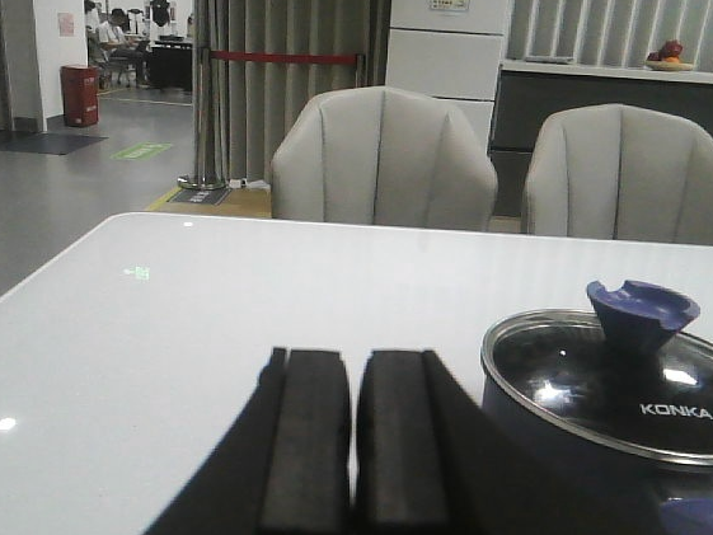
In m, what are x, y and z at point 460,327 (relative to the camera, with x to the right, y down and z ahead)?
(0.104, 0.059, 0.625)

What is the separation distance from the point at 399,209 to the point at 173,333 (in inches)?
34.15

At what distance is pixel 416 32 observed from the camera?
2998mm

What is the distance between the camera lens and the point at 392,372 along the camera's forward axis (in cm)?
10.6

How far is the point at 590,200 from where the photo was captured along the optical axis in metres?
1.344

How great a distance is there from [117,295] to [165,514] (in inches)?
24.25

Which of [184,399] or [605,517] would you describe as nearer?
[605,517]

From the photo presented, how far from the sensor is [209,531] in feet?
0.227

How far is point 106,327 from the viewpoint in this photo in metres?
0.579

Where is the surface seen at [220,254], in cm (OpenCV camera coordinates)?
(-16.9, -1.6, 77.5)

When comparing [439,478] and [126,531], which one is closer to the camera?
[439,478]

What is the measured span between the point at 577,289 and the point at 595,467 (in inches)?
17.85

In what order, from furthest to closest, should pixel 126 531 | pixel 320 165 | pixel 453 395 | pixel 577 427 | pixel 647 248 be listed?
pixel 320 165, pixel 647 248, pixel 126 531, pixel 577 427, pixel 453 395

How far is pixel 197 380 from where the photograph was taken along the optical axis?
0.505 meters

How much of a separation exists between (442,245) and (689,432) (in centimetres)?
56.1

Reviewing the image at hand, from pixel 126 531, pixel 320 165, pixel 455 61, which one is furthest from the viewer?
pixel 455 61

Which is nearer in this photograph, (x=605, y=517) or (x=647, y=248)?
(x=605, y=517)

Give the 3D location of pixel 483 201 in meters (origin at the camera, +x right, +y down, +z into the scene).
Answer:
(0.262, -0.136, 1.279)

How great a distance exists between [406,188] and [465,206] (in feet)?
0.475

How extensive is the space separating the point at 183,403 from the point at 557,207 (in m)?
1.017

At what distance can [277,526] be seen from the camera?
0.239ft

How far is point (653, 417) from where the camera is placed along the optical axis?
0.320m

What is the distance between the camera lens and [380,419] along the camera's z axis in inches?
3.72
